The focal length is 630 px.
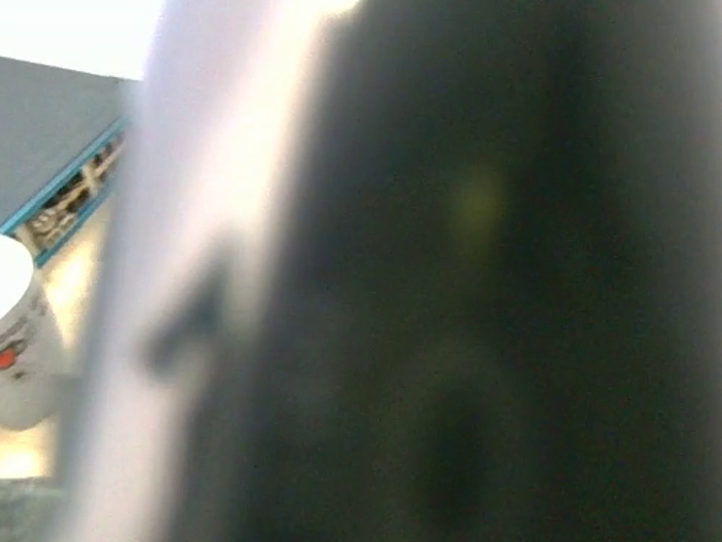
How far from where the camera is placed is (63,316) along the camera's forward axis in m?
0.382

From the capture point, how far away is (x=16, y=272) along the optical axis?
0.286 metres

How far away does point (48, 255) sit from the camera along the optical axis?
1.364ft

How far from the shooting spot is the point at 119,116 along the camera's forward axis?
0.461m

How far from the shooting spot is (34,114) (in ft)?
1.517

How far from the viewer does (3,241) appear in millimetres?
300

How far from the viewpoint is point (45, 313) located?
0.299m

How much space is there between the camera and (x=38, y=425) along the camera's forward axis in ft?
1.077

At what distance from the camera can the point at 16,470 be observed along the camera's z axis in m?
0.310
